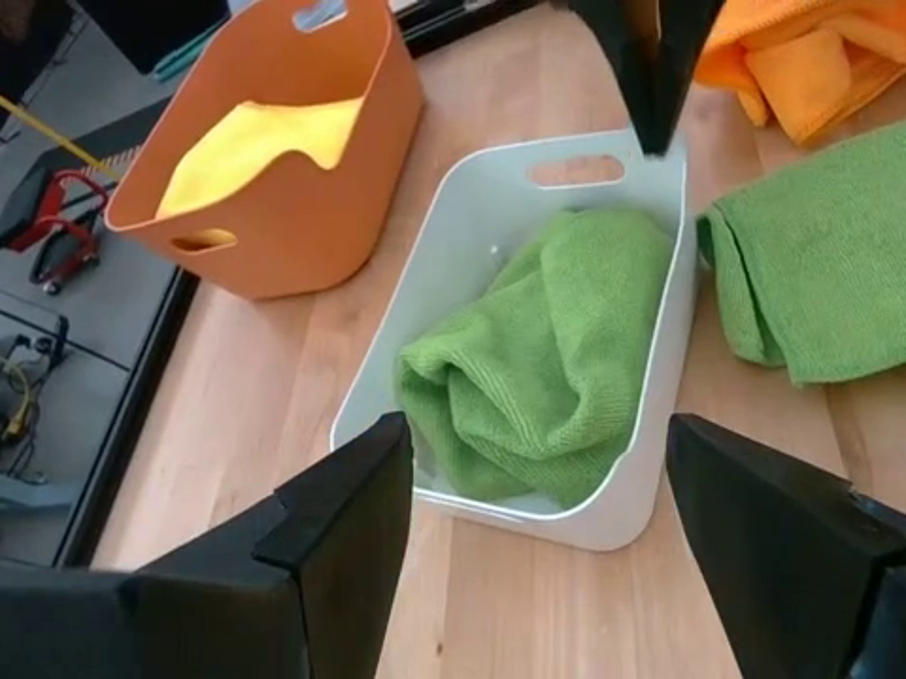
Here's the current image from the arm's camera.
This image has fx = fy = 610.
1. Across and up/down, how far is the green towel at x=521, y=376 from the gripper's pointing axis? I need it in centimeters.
Right: 0.7 centimeters, then down: 4.9 centimeters.
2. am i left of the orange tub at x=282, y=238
Nope.
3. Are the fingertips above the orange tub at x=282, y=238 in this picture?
Nope.
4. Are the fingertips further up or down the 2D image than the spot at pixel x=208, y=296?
Down.
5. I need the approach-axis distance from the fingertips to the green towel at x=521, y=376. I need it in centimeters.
15.3 centimeters.
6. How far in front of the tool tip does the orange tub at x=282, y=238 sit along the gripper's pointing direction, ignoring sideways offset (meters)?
0.330 meters.
